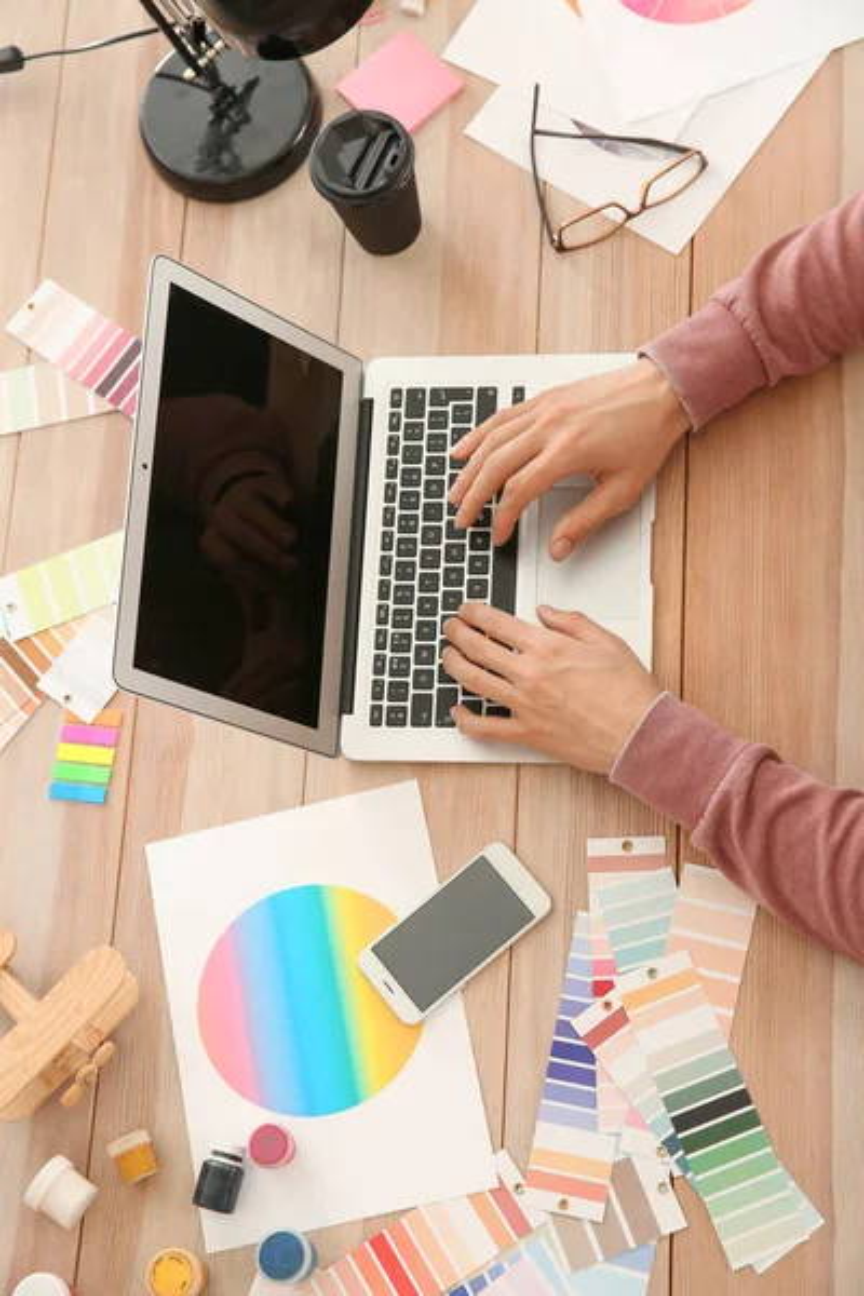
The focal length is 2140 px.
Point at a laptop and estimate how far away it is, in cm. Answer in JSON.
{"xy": [331, 530], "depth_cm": 160.2}
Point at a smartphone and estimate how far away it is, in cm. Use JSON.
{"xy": [454, 934], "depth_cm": 155.1}
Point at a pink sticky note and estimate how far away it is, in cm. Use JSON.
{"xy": [402, 83], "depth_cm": 172.4}
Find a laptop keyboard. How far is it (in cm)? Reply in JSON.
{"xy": [430, 556], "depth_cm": 160.8}
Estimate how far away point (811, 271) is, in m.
1.553
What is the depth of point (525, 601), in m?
1.592
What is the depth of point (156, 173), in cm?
174.3
